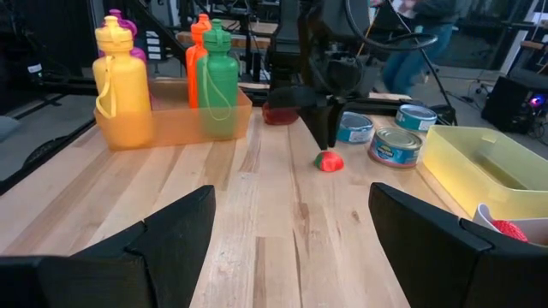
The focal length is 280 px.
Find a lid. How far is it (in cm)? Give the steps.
Position in the image: (217, 38)
Edge pixels: (203, 35), (229, 35)
Size in pixels = 229 - 203 = 26 px
Actual size ≈ 4.3 cm
Depth = focal length * actual size / size in pixels = 280 * 4.3 / 26 = 46.3 cm
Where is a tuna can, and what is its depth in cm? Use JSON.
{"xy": [354, 133], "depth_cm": 53.2}
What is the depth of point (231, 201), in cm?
37.1
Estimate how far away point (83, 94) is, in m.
0.671
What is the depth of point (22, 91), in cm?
67.0
